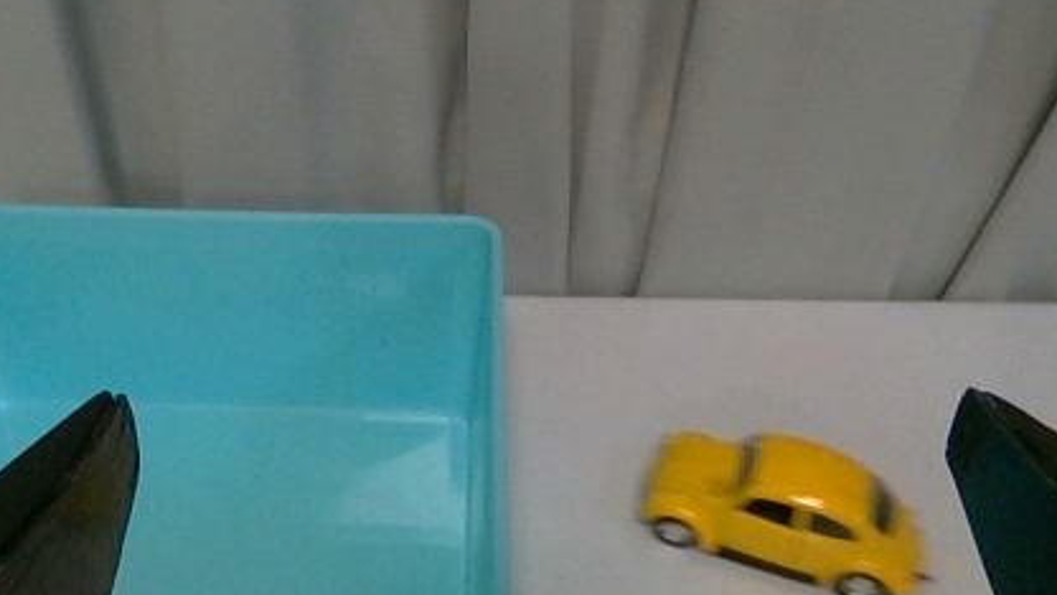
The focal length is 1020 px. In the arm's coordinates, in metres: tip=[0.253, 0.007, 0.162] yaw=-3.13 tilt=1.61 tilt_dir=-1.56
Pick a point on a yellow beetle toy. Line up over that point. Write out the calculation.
Yellow beetle toy: pixel (786, 514)
Going straight down, the gripper lands: below the image
Gap right in the image: about 0.130 m
Gap up in the image: about 0.205 m
Image right, in the arm's axes = (cos(yaw), sin(yaw)) = (cos(-3.13), sin(-3.13)) = (-1.000, -0.012)
Image up, in the arm's axes = (-sin(yaw), cos(yaw)) = (0.012, -1.000)
Move = gap right * image right + gap up * image up = 0.130 * (-1.000, -0.012) + 0.205 * (0.012, -1.000) = (-0.128, -0.207) m
Target = tip + move = (0.253, 0.007) + (-0.128, -0.207) = (0.125, -0.200) m
Length of the move = sqrt((-0.128)^2 + (-0.207)^2) = 0.243 m
Lined up to begin with (within 0.02 m)? 0.243 >= 0.02, so no
